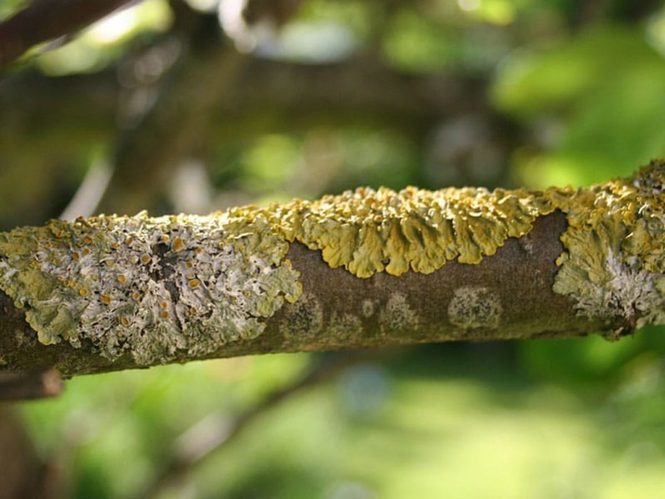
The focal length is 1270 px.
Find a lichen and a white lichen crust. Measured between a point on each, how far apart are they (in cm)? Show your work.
Lichen: at (409, 227), depth ≈ 25.1 cm
White lichen crust: at (475, 308), depth ≈ 24.7 cm
Difference across the image ≈ 2.0 cm
Depth difference = 25.1 - 24.7 = 0.4 cm
Total distance = √(difference across the image² + depth difference²) = √(2.0² + 0.4²) = 2.0 cm
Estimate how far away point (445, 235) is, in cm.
24.9
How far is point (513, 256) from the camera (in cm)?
25.0
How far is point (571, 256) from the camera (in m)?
0.25
